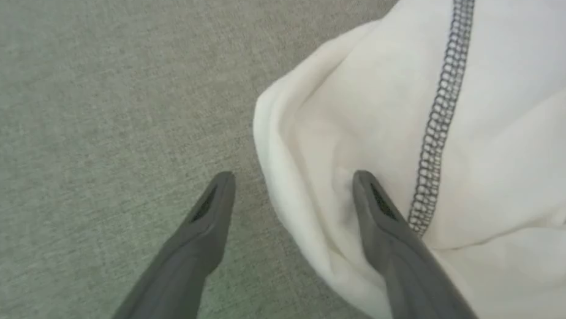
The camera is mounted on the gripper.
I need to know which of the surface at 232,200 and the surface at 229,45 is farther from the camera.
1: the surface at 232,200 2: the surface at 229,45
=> 2
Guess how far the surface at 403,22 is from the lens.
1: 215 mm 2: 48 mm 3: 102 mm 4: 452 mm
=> 3
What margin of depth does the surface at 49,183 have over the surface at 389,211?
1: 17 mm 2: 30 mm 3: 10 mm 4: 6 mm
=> 2
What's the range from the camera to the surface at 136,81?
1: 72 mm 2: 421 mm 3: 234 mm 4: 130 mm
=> 4
